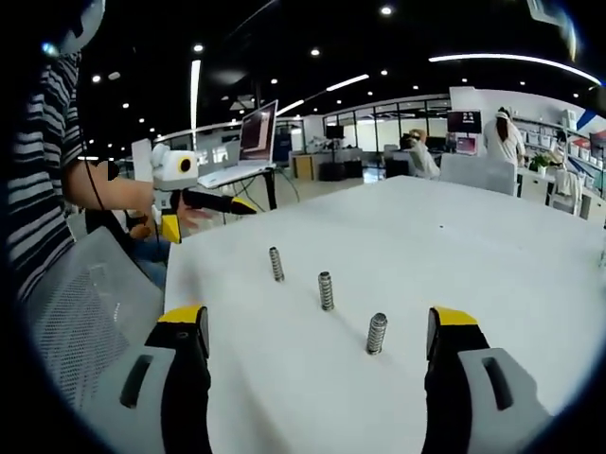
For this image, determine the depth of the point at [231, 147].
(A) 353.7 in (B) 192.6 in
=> (B) 192.6 in
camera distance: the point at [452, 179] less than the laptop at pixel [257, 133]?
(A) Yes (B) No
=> (B) No
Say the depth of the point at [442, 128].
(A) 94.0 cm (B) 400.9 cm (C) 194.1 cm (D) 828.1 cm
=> (B) 400.9 cm
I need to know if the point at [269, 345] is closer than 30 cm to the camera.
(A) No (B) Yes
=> (B) Yes
